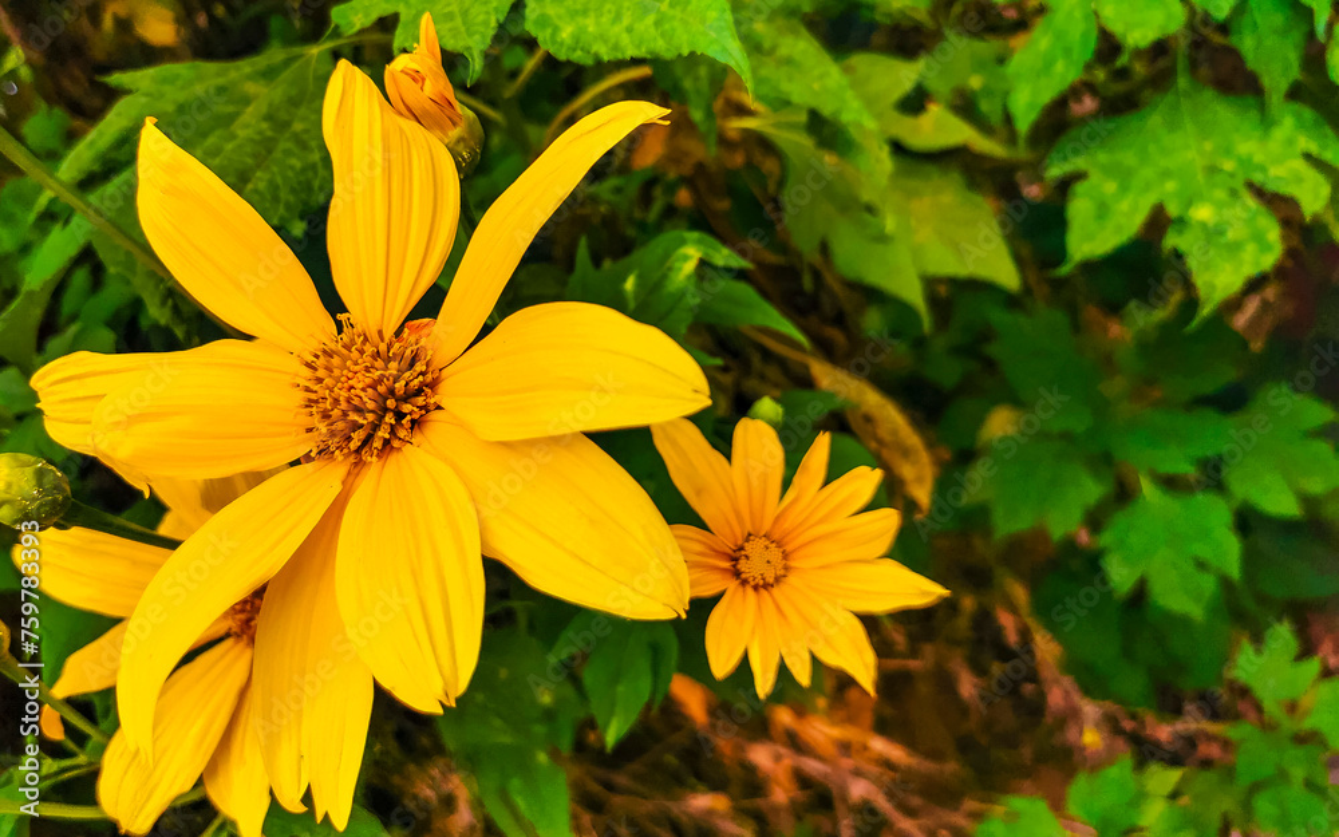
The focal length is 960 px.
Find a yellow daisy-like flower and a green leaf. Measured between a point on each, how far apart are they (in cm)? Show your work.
Yellow daisy-like flower: at (380, 426), depth ≈ 16.0 cm
Green leaf: at (222, 130), depth ≈ 20.3 cm
Difference across the image ≈ 7.8 cm
Depth difference = 20.3 - 16.0 = 4.3 cm
Distance = √(difference across the image² + depth difference²) = √(7.8² + 4.3²) = 8.9 cm
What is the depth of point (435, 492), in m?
0.148
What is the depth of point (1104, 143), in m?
0.244
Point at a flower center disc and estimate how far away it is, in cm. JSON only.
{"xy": [367, 391], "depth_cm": 15.9}
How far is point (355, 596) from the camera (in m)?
0.144
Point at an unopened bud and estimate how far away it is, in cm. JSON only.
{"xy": [434, 98], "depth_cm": 15.2}
